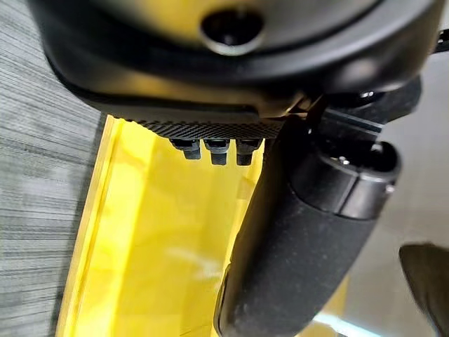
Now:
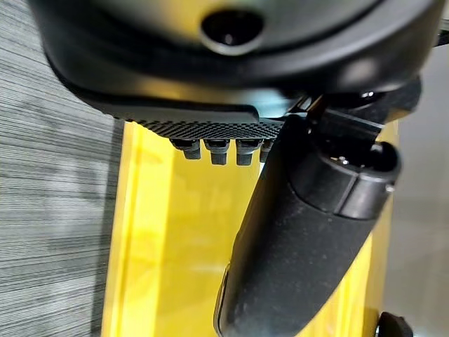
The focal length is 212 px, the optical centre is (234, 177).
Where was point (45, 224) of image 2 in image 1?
[23, 179]
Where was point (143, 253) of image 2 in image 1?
[116, 213]
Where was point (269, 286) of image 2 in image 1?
on the gripper
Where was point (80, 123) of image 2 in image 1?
hidden
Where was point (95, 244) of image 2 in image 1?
[71, 209]
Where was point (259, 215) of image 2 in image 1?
on the gripper
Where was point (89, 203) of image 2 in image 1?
[70, 167]
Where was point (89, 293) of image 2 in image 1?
[58, 258]
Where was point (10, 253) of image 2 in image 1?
out of view
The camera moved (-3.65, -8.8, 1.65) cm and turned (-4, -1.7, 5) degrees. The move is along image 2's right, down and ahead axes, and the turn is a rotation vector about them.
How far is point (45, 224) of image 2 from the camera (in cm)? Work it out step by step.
Match in image 1: (23, 179)
Lens distortion: small
With the camera's turn undone = (23, 179) rotated by (4, 1.7, -5) degrees = (36, 182)
Shift in y = 182 - 224 = -42 px
Pixels from centre = 182 - 177 = 5 px
Depth = (focal length * move down - pixels from centre * move ahead) / shift = (212 * (-8.8) - 5 * 1.65) / (-42) = (-1865.6 - 8.25) / (-42) = -1873.85 / (-42) = 44.6 cm
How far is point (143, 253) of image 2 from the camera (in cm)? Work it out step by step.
Match in image 1: (116, 213)
Lens distortion: small
With the camera's turn undone = (116, 213) rotated by (4, 1.7, -5) degrees = (128, 207)
Shift in y = 207 - 253 = -46 px
Pixels from centre = 207 - 177 = 30 px
Depth = (focal length * move down - pixels from centre * move ahead) / shift = (212 * (-8.8) - 30 * 1.65) / (-46) = (-1865.6 - 49.5) / (-46) = -1915.1 / (-46) = 41.6 cm
